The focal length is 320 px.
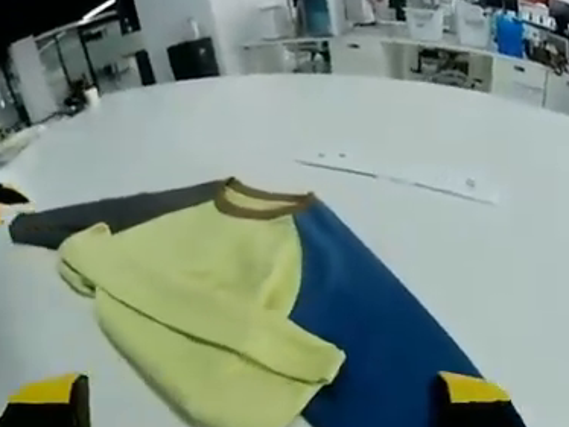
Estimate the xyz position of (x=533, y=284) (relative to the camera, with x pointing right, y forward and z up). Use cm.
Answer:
(24.9, 24.4, -6.4)

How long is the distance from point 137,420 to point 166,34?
3339 millimetres

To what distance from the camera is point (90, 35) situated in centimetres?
477.2

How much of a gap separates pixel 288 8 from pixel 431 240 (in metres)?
2.638

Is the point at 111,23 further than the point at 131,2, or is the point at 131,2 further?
the point at 111,23

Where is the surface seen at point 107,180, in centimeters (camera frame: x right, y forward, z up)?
(-34.3, 56.0, 7.1)

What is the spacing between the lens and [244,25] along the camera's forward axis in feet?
8.820

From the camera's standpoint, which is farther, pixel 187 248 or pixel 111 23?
pixel 111 23

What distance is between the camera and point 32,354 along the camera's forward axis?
0.241 meters

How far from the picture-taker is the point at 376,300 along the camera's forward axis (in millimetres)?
266

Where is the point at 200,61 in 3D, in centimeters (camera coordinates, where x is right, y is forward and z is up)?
(-69.5, 248.0, 131.6)

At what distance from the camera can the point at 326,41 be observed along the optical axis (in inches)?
85.57

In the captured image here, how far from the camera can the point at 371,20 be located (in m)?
3.483

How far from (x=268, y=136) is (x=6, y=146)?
1219mm

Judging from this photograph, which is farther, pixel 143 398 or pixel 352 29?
pixel 352 29

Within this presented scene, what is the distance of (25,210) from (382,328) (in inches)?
27.67

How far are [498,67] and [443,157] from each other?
1834 mm

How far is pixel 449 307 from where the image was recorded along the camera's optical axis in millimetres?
247

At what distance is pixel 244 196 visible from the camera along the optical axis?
0.424 metres

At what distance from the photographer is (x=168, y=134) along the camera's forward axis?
708 mm

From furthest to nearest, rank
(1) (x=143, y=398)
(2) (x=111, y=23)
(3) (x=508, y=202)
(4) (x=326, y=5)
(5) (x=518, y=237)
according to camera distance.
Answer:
(2) (x=111, y=23) → (4) (x=326, y=5) → (3) (x=508, y=202) → (5) (x=518, y=237) → (1) (x=143, y=398)

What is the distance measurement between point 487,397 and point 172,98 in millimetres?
1178

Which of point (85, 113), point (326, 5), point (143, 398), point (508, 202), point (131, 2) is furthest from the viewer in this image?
point (131, 2)
